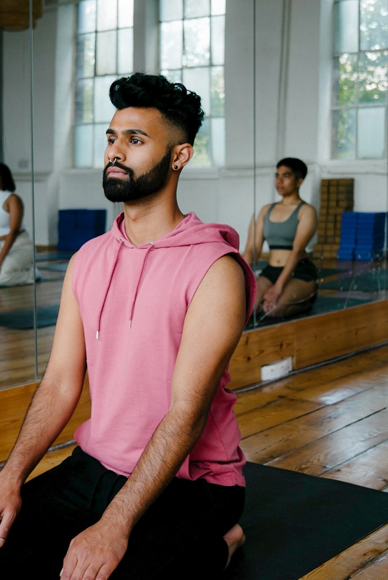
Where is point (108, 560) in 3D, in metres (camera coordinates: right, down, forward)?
(-0.17, 0.52, 1.68)

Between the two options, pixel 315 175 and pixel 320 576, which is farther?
pixel 315 175

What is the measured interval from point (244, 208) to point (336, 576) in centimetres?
207

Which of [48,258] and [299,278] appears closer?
[48,258]

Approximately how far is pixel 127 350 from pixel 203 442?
30 centimetres

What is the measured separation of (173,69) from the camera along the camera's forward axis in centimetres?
342

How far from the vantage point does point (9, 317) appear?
9.52ft

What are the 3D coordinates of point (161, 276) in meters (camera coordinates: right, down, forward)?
(-0.07, -0.03, 1.95)

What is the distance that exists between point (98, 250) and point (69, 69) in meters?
1.11

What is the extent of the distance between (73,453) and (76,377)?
0.19 meters

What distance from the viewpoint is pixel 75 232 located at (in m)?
3.06

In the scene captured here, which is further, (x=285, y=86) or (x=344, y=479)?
(x=285, y=86)

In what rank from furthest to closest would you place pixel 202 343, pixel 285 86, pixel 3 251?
pixel 285 86 > pixel 3 251 > pixel 202 343

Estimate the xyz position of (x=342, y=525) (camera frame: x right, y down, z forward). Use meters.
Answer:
(0.41, 0.65, 2.42)

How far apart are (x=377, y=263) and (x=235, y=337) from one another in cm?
330

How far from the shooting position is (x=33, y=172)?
2.86 meters

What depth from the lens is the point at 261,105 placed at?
3949 millimetres

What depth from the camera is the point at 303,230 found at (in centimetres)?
430

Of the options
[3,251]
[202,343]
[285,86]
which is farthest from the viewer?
[285,86]

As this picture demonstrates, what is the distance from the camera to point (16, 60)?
9.12 feet

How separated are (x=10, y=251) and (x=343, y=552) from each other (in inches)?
54.6

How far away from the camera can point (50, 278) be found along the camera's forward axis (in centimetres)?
299

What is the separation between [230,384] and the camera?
3869 mm
